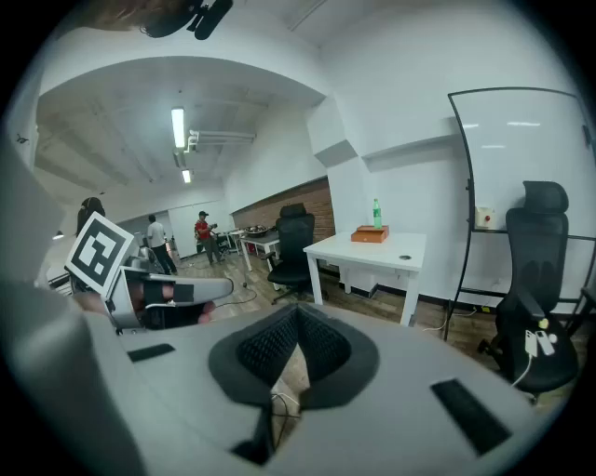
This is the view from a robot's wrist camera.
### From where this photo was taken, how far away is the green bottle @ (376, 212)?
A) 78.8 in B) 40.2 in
B) 40.2 in

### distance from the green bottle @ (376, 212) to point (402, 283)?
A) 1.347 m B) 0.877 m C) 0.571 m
B) 0.877 m

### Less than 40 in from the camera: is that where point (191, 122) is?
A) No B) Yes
A) No

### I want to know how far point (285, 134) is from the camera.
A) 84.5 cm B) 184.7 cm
B) 184.7 cm

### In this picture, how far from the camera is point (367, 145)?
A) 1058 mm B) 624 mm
A) 1058 mm

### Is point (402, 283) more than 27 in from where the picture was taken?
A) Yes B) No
A) Yes

